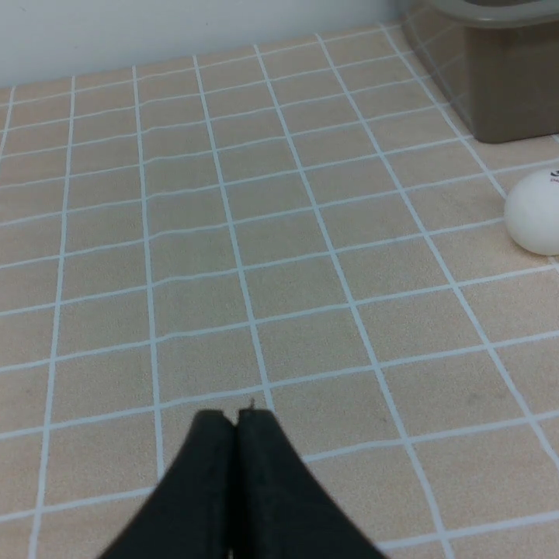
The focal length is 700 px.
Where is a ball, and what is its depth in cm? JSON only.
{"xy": [550, 206], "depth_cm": 30.5}
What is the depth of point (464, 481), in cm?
24.7
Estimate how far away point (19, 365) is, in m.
0.316
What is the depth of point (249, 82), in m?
0.479
